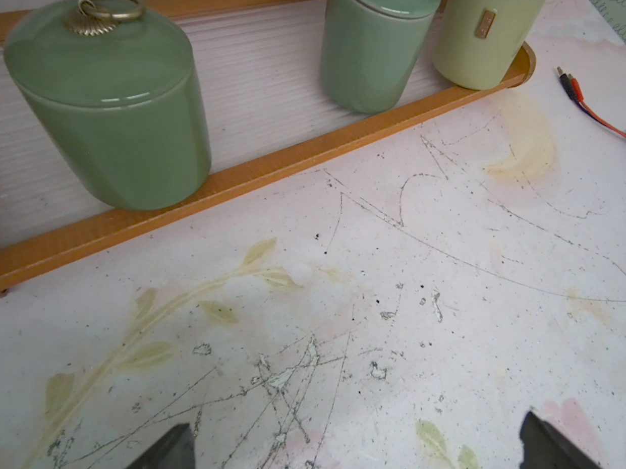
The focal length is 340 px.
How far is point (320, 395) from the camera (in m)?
0.213
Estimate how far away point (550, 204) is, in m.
0.338
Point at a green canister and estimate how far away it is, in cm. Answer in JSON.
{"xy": [97, 56], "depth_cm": 14.6}
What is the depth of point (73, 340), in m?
0.191
